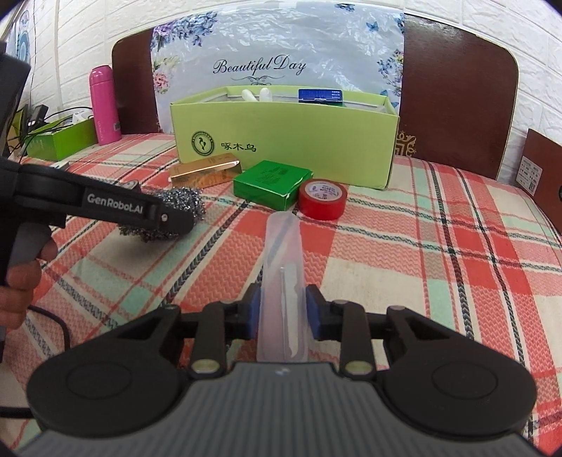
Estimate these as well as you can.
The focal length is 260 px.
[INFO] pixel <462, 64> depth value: 27.0 cm
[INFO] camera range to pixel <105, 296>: 15.3 cm
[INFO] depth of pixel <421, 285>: 17.1 cm
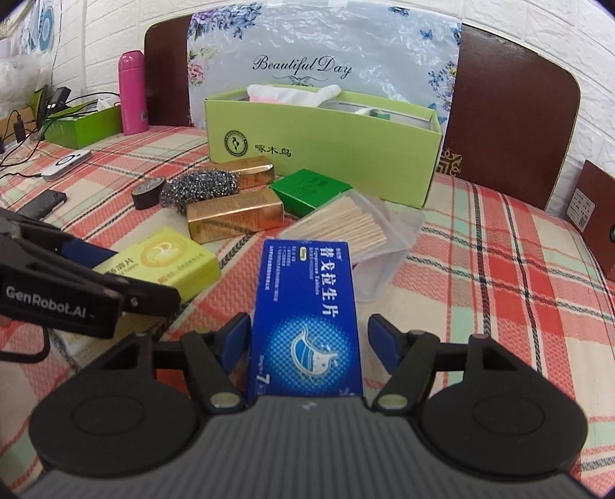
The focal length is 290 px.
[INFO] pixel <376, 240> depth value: 21.5 cm
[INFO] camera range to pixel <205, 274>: 17.9 cm
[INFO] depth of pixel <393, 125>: 24.6 cm
